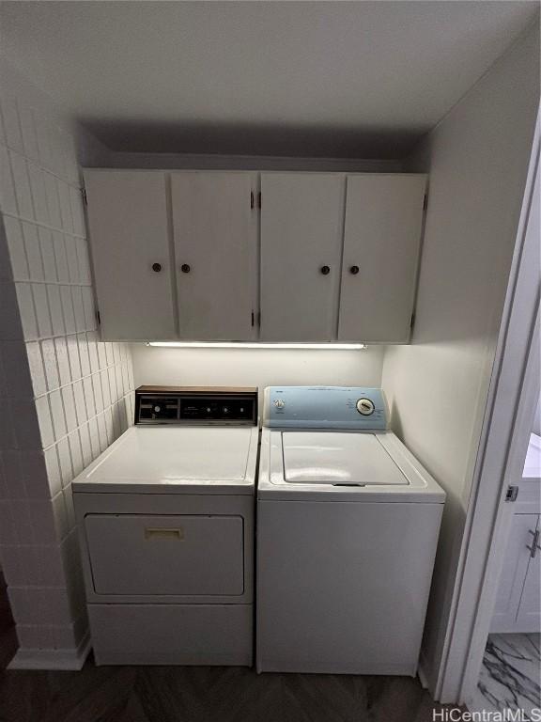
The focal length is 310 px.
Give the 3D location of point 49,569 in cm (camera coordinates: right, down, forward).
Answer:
(-93, 87, 130)

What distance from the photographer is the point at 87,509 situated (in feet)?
4.00

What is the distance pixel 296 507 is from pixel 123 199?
1520mm

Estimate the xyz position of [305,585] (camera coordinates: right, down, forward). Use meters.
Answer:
(0.14, 0.91, 1.26)

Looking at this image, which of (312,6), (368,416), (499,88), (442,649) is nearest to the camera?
(312,6)

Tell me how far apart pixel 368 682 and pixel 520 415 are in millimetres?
1309

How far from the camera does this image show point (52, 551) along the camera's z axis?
1.28m

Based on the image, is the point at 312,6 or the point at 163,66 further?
the point at 163,66

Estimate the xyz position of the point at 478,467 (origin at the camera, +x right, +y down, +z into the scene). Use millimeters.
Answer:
(722, 370, 1076)

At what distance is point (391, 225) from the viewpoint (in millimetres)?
1450

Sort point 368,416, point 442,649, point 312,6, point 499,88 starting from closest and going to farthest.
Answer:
point 312,6 < point 499,88 < point 442,649 < point 368,416

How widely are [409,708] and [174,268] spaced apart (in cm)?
213

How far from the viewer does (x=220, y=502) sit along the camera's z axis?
48.1 inches

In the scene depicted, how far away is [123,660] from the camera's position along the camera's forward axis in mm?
1369

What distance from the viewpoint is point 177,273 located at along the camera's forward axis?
1.49 metres

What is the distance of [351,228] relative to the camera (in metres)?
1.45

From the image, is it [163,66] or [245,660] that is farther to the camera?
[245,660]

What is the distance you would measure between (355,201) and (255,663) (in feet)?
6.95

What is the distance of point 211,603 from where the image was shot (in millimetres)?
1314

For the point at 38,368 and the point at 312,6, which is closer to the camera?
the point at 312,6

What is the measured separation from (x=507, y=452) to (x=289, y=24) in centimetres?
147

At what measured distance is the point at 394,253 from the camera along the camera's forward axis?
1479 mm

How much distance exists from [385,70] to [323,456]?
147cm
